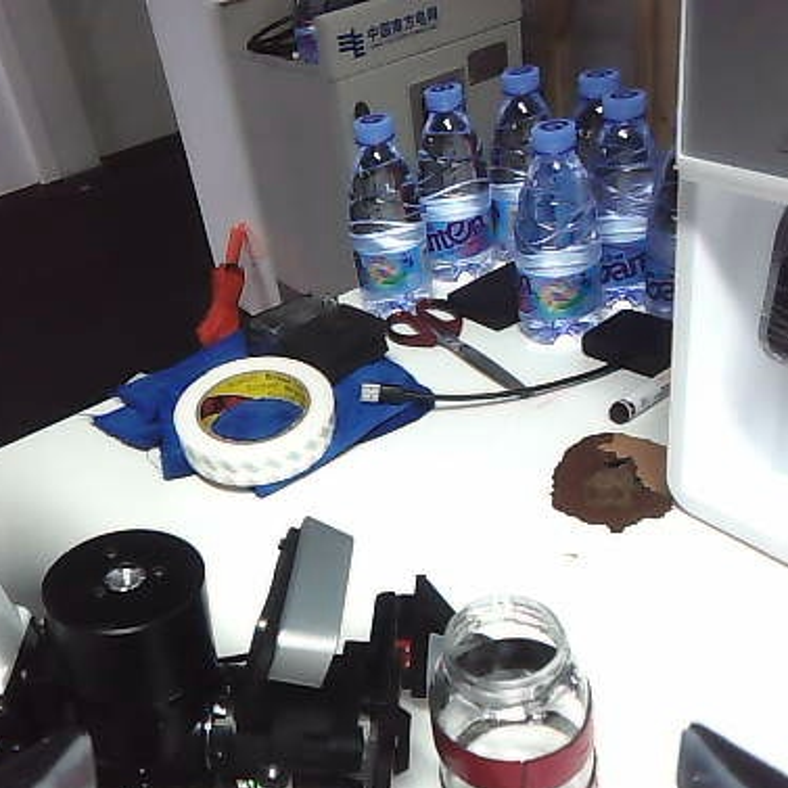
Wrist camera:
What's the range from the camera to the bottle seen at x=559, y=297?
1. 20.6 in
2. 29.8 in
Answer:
2. 29.8 in
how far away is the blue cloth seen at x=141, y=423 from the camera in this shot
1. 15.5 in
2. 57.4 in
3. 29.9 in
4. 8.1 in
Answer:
3. 29.9 in
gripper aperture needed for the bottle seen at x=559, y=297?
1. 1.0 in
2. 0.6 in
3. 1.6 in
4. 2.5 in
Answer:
4. 2.5 in
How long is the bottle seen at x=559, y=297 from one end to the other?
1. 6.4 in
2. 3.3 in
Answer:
1. 6.4 in
